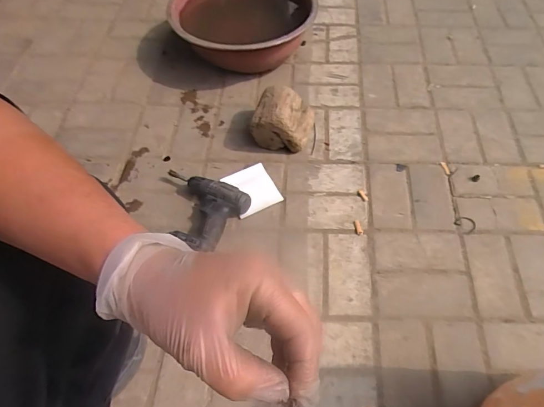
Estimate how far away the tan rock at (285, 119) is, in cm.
88.9
